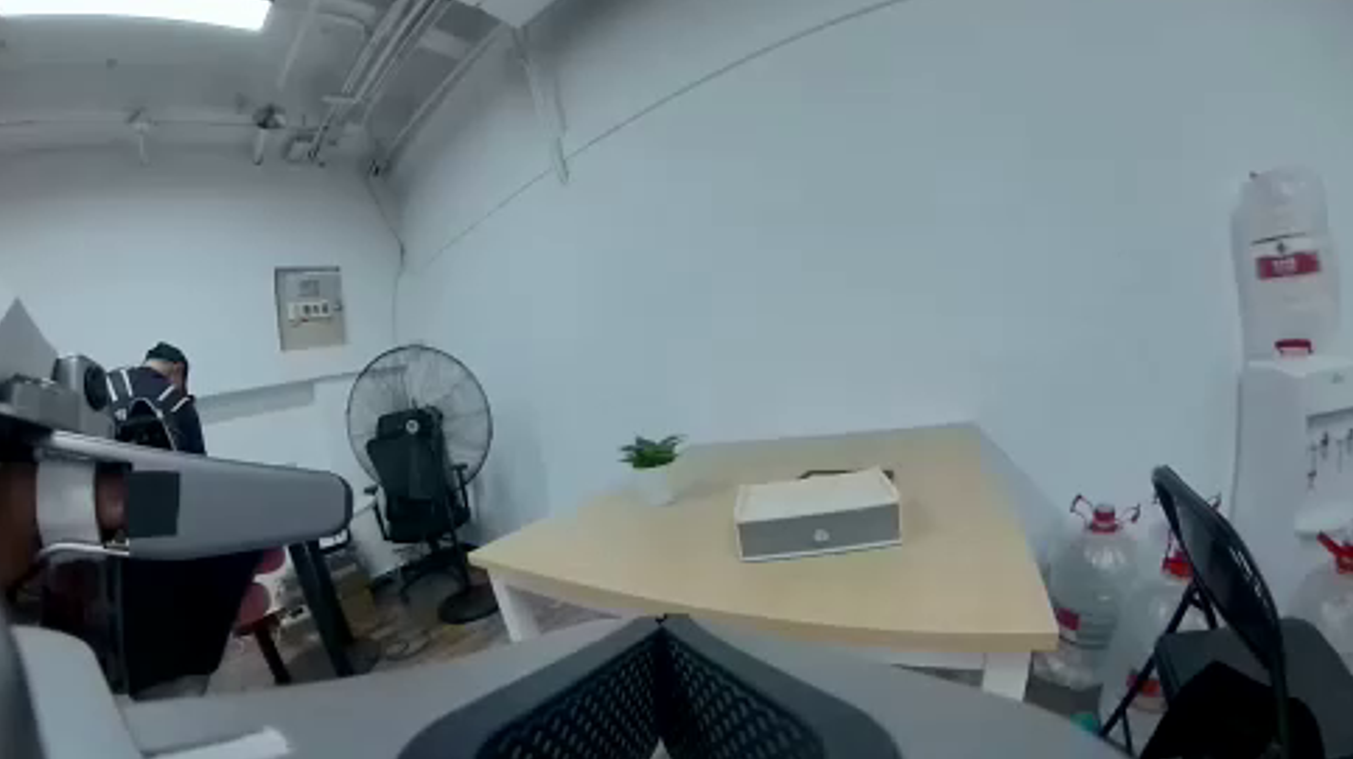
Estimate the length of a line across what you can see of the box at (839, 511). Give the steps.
Real span ≈ 24.4 cm
Endpoints: (735, 523), (899, 505)
Span in the image = √((899 − 735)² + (523 − 505)²) = 165 px
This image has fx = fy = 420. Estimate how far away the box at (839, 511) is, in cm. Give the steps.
Depth = focal length × real span ÷ span in the image = 420 × 24.4 ÷ 165 = 62.1 cm
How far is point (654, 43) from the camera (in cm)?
142.2
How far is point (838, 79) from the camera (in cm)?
111.8
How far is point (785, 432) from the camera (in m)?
1.459
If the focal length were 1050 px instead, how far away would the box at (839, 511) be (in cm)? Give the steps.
Depth = focal length × real span ÷ span in the image = 1050 × 24.4 ÷ 165 = 155.3 cm
